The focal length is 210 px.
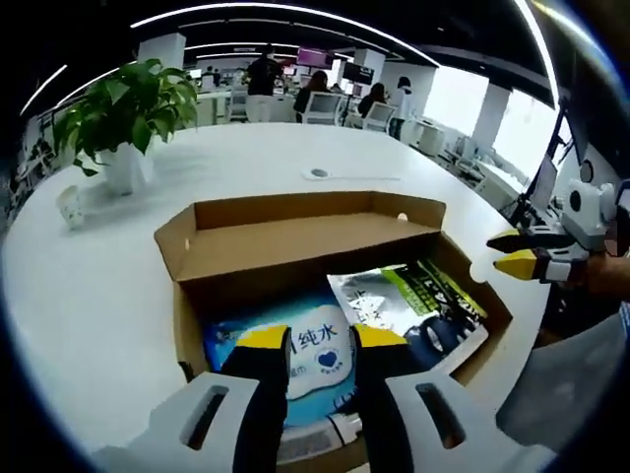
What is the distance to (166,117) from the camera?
11.52 inches

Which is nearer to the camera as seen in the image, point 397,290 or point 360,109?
point 397,290

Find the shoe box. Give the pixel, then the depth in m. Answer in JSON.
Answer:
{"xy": [295, 246], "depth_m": 0.195}

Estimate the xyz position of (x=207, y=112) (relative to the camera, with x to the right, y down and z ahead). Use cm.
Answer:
(-157.1, -166.5, 217.2)

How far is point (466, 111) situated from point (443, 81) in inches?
44.37

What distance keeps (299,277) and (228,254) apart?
68mm

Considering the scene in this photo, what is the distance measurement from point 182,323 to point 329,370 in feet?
0.40

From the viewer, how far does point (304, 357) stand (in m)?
0.15

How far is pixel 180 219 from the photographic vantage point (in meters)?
0.18

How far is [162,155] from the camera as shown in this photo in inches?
19.02

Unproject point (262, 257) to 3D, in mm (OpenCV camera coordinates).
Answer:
(-50, 19, 169)

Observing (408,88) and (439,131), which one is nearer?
(408,88)

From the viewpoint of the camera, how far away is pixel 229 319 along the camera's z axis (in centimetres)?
16.3

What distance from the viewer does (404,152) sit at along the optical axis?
85.6 centimetres

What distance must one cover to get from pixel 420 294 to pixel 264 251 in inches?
6.20

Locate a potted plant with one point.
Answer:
[128,118]

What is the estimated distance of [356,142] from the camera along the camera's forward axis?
2.616 ft

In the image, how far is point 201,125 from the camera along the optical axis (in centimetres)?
224.0

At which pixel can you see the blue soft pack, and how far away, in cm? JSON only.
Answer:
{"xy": [315, 360], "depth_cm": 15.3}

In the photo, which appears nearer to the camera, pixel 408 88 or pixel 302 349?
pixel 302 349
